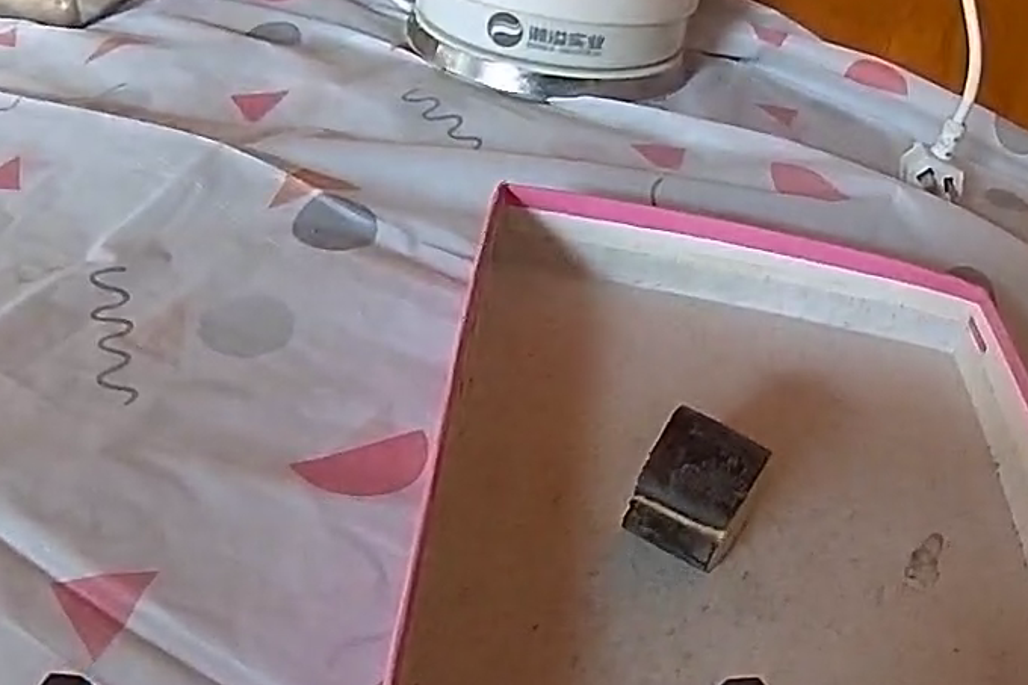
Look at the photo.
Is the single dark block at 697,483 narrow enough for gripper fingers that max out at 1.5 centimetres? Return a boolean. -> false
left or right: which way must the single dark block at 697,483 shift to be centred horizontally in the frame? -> left
